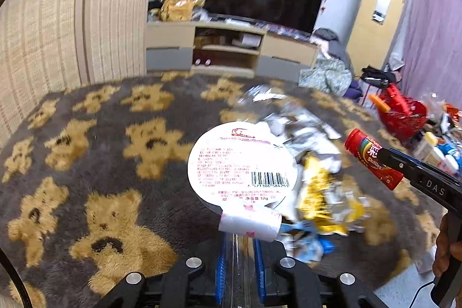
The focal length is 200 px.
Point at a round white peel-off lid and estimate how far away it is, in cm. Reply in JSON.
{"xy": [238, 162], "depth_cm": 12.2}
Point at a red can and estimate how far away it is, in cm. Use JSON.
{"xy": [360, 143], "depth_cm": 20.3}
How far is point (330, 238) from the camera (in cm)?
21.0
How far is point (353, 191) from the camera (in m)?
0.271
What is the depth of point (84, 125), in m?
0.263
